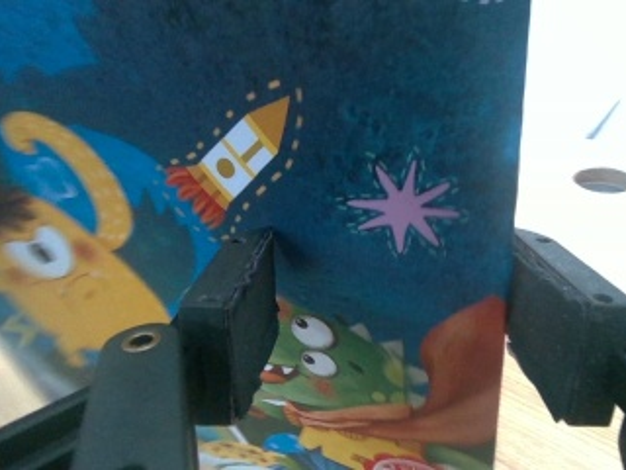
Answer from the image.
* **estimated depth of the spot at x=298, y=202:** 9.3 cm
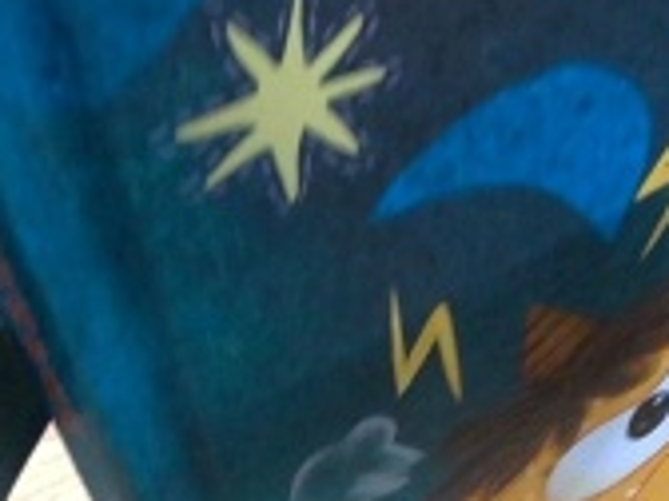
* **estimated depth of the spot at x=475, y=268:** 8.4 cm
